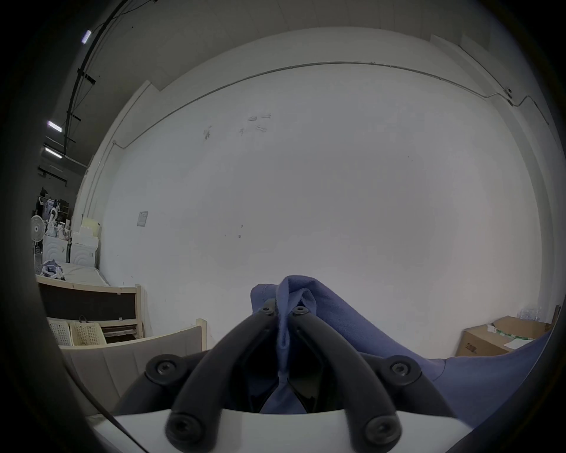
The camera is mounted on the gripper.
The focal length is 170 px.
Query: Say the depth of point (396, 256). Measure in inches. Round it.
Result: Approximately 25 inches.
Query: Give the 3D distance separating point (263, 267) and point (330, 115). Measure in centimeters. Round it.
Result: Approximately 105 centimeters.
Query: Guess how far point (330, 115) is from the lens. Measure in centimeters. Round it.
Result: Approximately 94 centimeters.
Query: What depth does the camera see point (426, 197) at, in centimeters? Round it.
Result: Approximately 64 centimeters.
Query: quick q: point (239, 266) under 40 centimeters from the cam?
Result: No.
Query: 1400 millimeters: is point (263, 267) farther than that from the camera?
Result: No.
